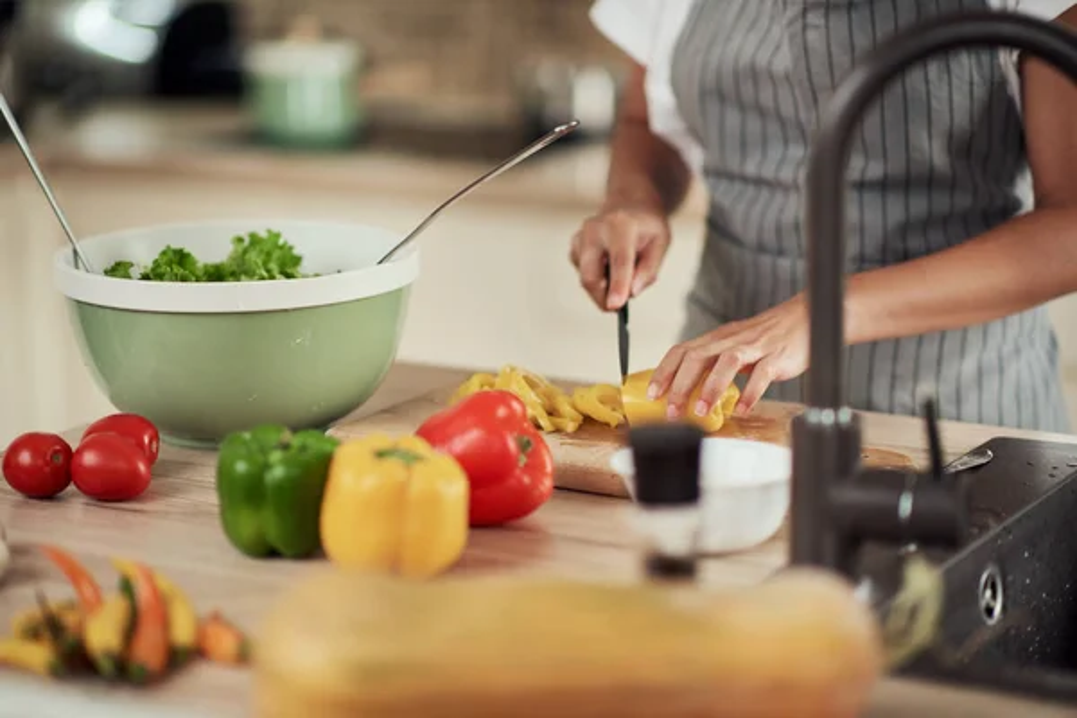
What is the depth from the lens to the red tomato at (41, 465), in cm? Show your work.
Opposite edges: (2, 465), (70, 465)
True size across the view ≈ 4.6 cm
Size in pixels = 70 - 2 = 68 px
Focal length ≈ 2510 px
Distance = focal length · true size / size in pixels = 2510 · 4.6 / 68 = 169.8 cm
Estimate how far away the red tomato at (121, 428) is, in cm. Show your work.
Opposite edges: (84, 430), (158, 455)
True size across the view ≈ 5.3 cm
Size in pixels = √((158 - 84)² + (455 - 430)²) = 78 px
Distance = focal length · true size / size in pixels = 2510 · 5.3 / 78 = 170.6 cm
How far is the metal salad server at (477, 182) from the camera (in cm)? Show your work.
Opposite edges: (376, 262), (576, 121)
True size across the view ≈ 17.6 cm
Size in pixels = √((576 - 376)² + (262 - 121)²) = 245 px
Distance = focal length · true size / size in pixels = 2510 · 17.6 / 245 = 180.3 cm
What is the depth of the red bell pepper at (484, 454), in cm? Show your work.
Opposite edges: (459, 402), (527, 516)
True size across the view ≈ 8.6 cm
Size in pixels = √((527 - 459)² + (516 - 402)²) = 133 px
Distance = focal length · true size / size in pixels = 2510 · 8.6 / 133 = 162.3 cm
